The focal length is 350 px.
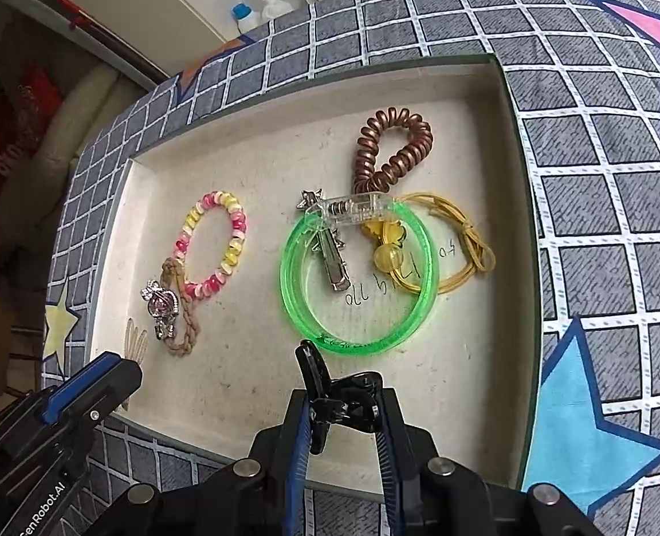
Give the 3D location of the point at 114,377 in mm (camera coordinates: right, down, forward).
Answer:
(-113, 53, 152)

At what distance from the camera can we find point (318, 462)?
15.7 cm

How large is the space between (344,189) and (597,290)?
141 millimetres

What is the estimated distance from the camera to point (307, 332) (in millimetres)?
164

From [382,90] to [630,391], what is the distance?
20.4 centimetres

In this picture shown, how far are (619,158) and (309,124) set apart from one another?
0.189 metres

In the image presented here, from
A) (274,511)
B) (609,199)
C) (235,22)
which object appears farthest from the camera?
(235,22)

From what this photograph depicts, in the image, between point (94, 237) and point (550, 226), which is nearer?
point (550, 226)

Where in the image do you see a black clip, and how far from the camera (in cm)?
(336, 397), 11.4 cm

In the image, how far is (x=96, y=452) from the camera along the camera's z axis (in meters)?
0.245

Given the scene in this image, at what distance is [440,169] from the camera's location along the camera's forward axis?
172mm

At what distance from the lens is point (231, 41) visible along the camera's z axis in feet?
0.997

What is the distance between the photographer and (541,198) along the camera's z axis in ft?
0.489

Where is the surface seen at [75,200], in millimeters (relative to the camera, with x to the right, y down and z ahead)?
(-344, -104, 383)

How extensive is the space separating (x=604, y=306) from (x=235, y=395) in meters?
0.199

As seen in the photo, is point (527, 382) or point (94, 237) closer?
point (527, 382)

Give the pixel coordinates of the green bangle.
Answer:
[357, 280]

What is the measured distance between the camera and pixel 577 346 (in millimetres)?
125

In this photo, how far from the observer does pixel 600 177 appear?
5.41 inches
